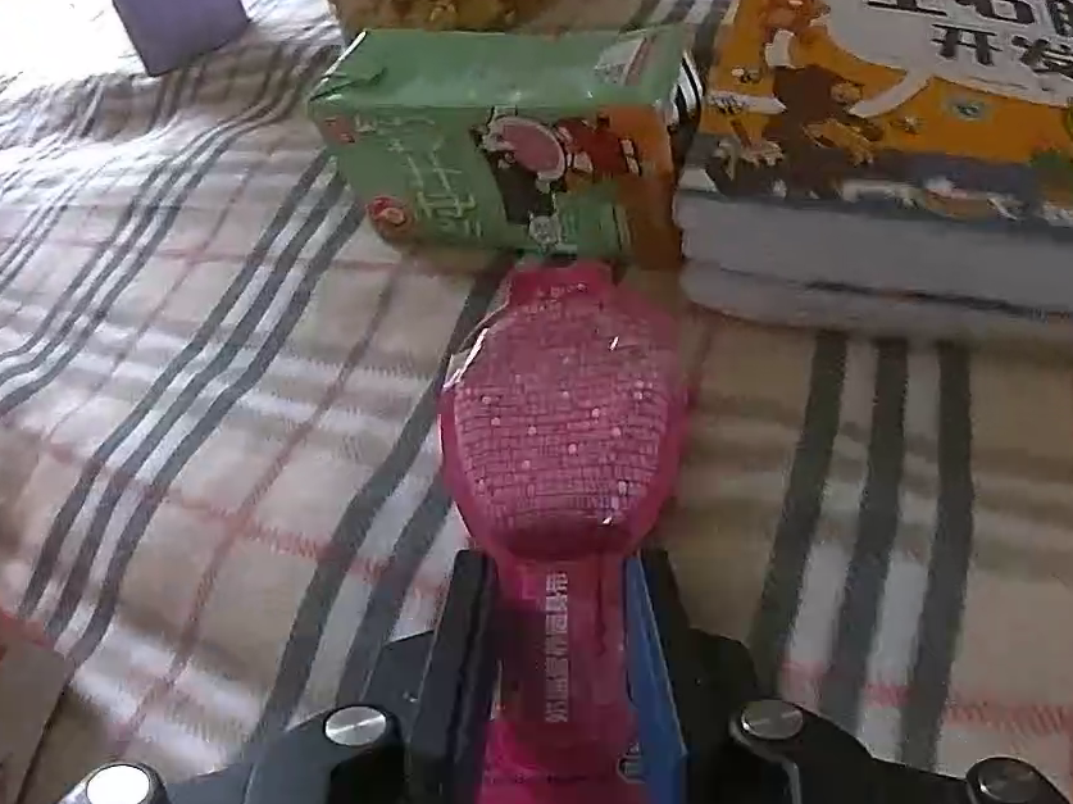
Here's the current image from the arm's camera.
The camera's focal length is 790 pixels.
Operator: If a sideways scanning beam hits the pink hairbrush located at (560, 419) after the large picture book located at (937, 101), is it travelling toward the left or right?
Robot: left
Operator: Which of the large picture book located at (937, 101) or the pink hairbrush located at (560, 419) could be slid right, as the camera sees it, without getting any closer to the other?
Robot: the large picture book
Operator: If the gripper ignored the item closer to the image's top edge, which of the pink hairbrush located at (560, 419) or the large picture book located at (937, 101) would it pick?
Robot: the pink hairbrush
